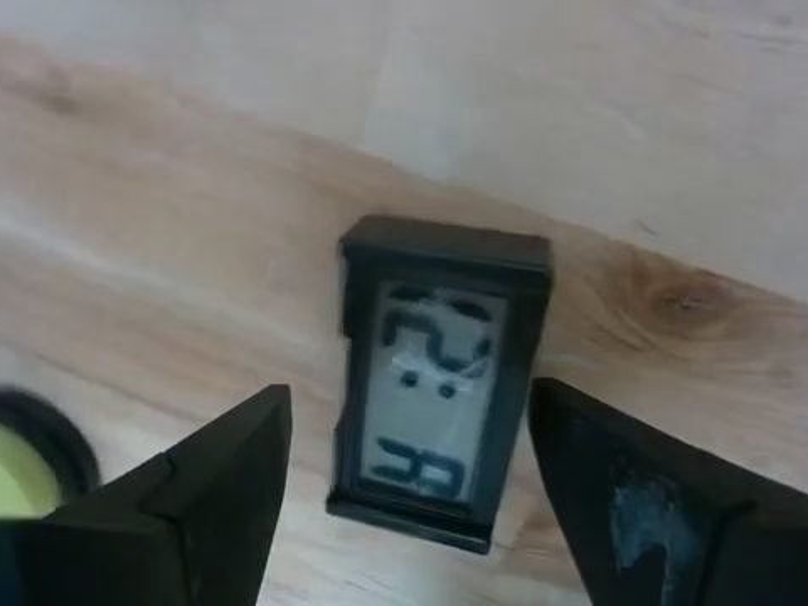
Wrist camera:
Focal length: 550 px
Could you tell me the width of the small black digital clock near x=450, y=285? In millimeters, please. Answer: I'd estimate 31 millimeters.
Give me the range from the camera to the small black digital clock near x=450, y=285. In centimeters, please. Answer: Around 8.7 centimeters.
